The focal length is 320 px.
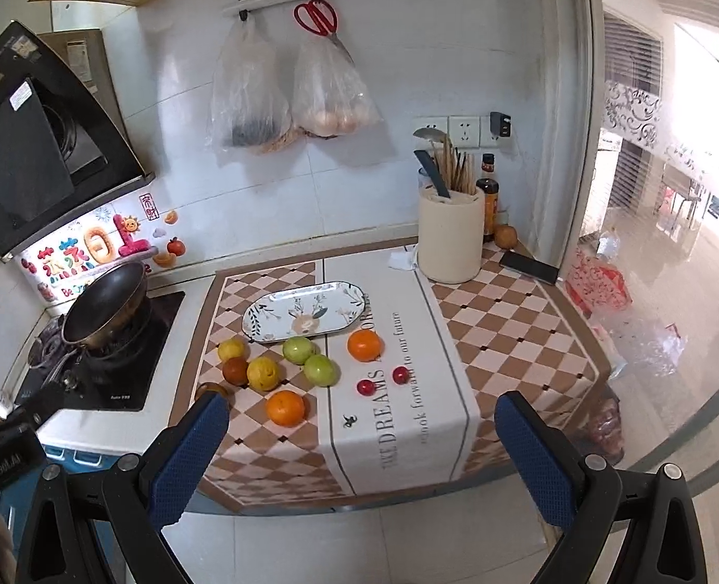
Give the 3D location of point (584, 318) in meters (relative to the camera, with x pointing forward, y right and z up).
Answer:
(0.597, 0.508, -0.057)

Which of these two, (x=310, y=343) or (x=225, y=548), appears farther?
(x=225, y=548)

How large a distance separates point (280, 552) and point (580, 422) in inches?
43.92

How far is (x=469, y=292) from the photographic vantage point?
71.4cm

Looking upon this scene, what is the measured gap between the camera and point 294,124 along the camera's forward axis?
2.124 feet

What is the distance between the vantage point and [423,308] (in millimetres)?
694

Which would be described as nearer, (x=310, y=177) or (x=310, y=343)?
(x=310, y=343)

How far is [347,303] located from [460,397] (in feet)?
1.084

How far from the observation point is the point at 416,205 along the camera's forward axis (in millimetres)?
867

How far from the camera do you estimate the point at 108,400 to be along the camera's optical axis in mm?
569

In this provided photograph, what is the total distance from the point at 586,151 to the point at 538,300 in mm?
398

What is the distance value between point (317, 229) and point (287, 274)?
0.149m

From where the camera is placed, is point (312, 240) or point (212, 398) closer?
point (212, 398)

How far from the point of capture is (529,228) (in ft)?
2.815

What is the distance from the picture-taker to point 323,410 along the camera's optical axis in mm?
533

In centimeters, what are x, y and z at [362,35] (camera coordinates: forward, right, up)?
(55.4, 0.6, 57.9)

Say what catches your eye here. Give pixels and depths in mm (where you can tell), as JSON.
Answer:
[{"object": "bottle", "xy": [489, 192]}, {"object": "cream utensil holder", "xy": [450, 234], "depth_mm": 660}, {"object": "phone", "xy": [528, 266], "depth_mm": 743}, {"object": "black wok", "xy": [105, 304], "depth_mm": 729}, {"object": "empty oval patterned plate", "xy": [306, 309], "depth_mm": 726}]

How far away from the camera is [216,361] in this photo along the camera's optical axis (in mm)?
644
